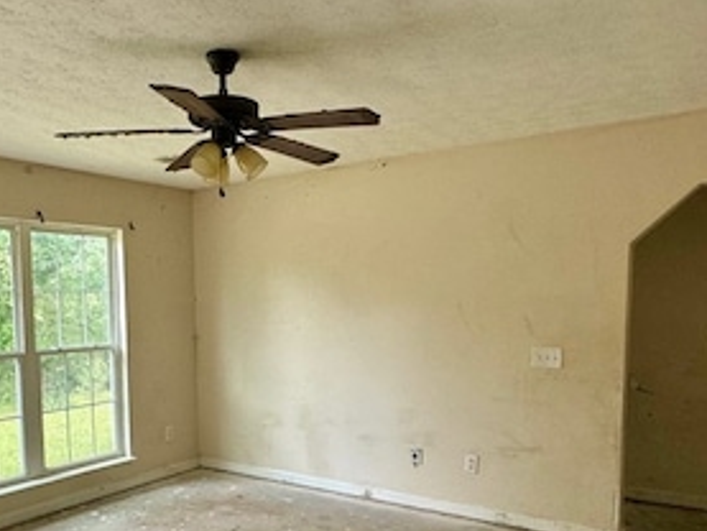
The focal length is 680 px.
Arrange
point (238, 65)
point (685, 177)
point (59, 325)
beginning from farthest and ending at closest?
point (59, 325) > point (685, 177) > point (238, 65)

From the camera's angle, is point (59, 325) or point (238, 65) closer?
point (238, 65)

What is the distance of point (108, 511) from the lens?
4.31 metres

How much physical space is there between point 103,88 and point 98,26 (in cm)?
64

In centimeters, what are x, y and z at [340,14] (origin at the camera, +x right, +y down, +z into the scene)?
(-6, -80, 237)

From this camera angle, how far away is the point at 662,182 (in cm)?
389

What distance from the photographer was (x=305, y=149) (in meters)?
2.96

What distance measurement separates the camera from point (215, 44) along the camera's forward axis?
8.39 feet

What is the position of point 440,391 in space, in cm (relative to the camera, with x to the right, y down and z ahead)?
(54, 85, 447)

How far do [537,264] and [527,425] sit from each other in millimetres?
961

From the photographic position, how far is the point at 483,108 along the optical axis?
3.60m

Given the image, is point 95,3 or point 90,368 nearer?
point 95,3

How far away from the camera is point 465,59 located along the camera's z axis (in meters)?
2.88

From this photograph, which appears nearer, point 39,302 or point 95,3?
point 95,3

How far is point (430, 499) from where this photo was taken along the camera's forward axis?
14.7 ft

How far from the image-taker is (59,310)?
4.55 metres

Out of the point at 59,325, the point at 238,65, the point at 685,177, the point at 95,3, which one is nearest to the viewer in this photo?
the point at 95,3

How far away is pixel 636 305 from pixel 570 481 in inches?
59.2

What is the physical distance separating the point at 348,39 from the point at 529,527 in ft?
9.93

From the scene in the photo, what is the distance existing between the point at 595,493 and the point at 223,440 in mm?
2898

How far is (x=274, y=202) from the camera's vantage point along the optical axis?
5.19 metres

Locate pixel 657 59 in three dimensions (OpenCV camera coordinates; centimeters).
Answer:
(116, -77, 300)

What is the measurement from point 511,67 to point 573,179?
1295 mm
